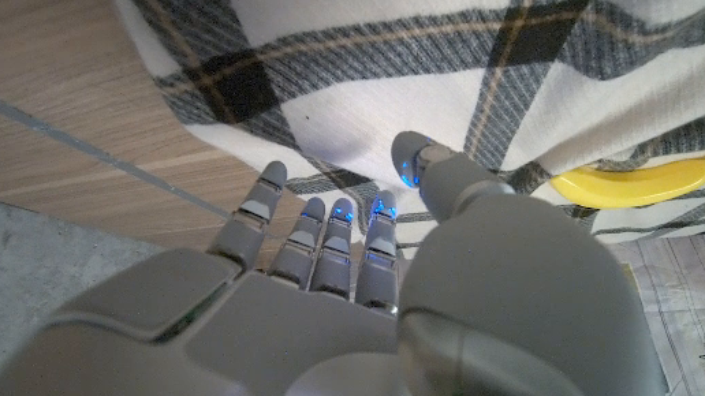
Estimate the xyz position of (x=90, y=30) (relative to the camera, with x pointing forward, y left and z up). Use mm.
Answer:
(146, 119, 70)

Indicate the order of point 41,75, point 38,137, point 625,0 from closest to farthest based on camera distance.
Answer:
point 625,0 < point 41,75 < point 38,137

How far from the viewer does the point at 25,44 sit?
15.1cm

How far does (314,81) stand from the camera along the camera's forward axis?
0.609 feet

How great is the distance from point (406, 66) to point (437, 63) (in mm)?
18

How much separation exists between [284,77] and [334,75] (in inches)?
1.11

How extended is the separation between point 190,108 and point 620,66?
245 mm

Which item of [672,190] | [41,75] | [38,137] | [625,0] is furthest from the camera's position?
[672,190]

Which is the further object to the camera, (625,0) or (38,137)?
(38,137)

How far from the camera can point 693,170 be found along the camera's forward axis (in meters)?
0.279

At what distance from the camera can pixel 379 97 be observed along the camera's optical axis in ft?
0.658

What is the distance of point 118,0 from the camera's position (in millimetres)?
135

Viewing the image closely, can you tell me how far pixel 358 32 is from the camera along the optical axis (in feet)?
0.523

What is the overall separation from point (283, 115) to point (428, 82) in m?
0.093

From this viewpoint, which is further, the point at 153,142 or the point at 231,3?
the point at 153,142

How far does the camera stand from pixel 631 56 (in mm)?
163

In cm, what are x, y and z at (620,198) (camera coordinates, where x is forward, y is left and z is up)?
(30.2, -27.1, -0.1)

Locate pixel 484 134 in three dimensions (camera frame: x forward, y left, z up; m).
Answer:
(0.229, -0.099, 0.043)

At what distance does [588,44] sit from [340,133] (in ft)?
0.481

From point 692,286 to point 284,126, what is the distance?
772mm

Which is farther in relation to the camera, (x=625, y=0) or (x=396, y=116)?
(x=396, y=116)

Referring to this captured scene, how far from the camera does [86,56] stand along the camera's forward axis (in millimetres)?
159

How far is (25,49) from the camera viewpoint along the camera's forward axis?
0.504 feet
